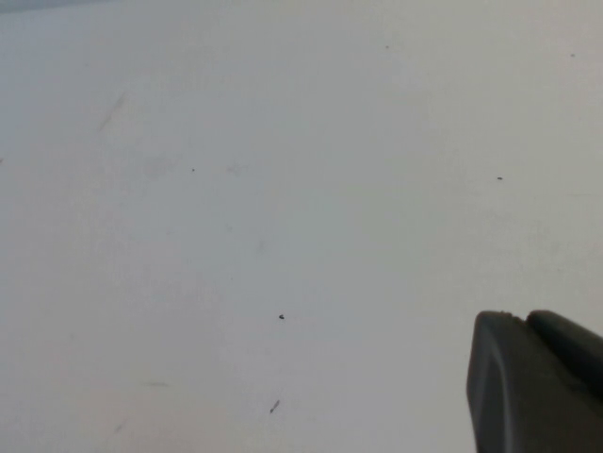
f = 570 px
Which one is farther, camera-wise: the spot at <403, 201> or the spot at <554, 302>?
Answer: the spot at <403, 201>
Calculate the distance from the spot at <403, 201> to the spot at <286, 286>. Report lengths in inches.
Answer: around 3.8 in
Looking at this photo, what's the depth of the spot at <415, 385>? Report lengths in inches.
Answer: around 10.7 in
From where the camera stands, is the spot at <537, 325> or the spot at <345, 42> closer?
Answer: the spot at <537, 325>
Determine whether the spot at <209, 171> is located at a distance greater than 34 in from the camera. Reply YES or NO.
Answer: NO
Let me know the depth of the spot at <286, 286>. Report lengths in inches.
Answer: around 12.8 in
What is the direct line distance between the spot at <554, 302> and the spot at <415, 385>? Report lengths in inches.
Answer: around 3.5 in
